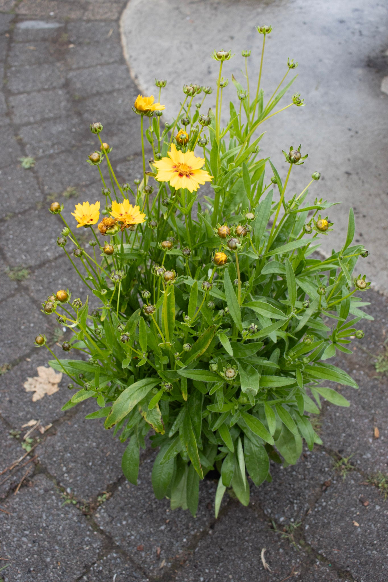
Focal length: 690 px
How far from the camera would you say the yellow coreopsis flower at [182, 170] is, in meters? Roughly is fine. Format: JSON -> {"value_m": 0.63}
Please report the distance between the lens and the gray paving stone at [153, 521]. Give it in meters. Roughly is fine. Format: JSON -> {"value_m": 0.85}
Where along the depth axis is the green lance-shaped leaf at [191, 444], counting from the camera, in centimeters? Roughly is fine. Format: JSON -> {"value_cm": 70}
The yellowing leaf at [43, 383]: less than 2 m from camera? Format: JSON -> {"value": true}
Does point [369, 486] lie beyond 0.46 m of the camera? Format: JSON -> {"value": true}
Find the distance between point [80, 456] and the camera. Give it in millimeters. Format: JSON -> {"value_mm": 912}
